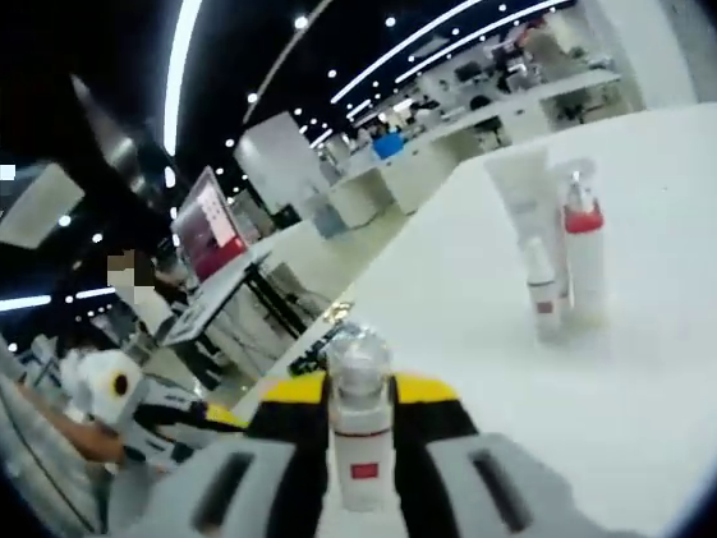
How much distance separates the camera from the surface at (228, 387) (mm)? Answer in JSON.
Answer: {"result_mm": 2053}
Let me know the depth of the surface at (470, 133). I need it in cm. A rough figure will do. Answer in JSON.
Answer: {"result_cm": 286}
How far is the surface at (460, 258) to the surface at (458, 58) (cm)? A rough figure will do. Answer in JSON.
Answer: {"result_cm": 569}
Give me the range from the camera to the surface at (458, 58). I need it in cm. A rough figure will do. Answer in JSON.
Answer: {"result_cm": 385}
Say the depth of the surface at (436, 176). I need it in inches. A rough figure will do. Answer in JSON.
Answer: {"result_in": 101}
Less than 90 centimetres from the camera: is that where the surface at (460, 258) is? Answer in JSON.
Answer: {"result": true}
